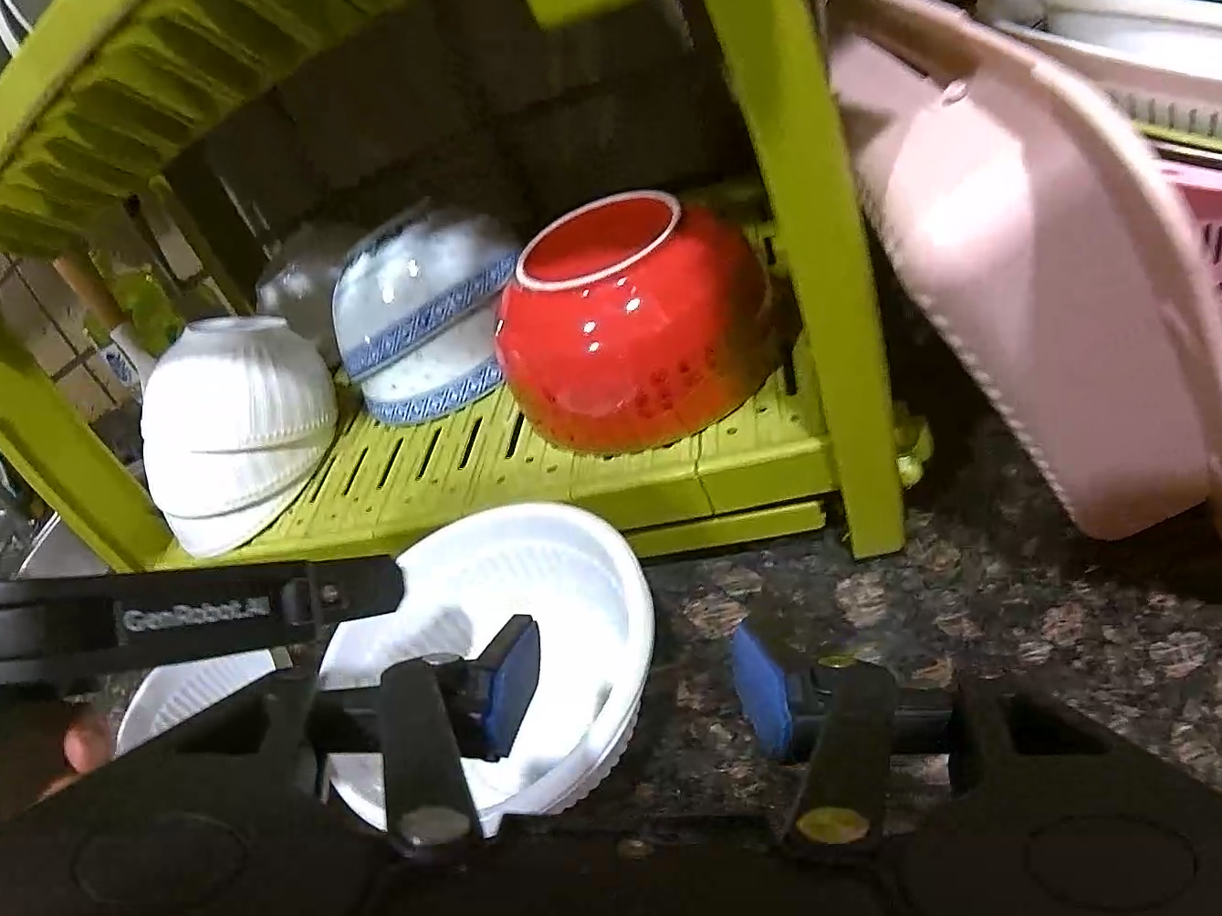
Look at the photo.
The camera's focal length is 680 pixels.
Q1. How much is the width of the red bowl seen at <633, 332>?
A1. The red bowl seen at <633, 332> has a width of 10.7 centimeters.

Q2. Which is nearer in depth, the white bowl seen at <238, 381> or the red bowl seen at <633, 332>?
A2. Looking at the white bowl seen at <238, 381> and the red bowl seen at <633, 332>, what sits nearer the lens is the red bowl.

